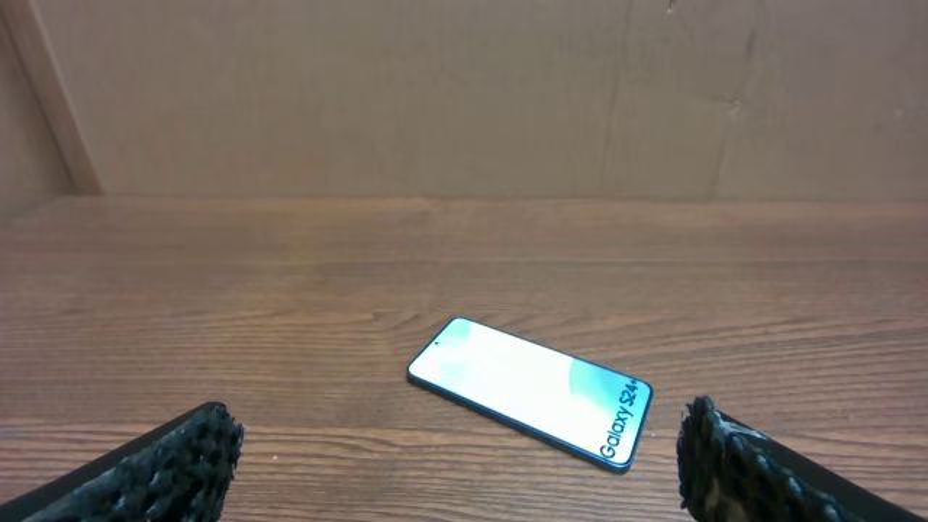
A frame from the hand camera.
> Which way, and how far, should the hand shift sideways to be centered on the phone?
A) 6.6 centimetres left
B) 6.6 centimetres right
B) 6.6 centimetres right
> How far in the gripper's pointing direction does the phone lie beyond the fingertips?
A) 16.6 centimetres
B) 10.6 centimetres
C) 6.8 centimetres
A) 16.6 centimetres
